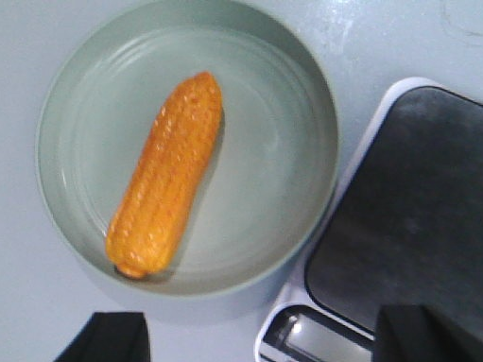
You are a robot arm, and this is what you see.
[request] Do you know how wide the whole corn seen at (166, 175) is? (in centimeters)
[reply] I'd say 4.0 cm.
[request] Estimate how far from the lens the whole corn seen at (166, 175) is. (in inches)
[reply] The camera is 11.0 in from the whole corn seen at (166, 175).
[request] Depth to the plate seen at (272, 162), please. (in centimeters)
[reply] Somewhere near 30.3 cm.
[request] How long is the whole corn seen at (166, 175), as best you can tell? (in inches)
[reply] It's 5.3 in long.
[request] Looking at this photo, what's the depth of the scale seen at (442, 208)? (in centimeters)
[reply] Somewhere near 25.9 cm.
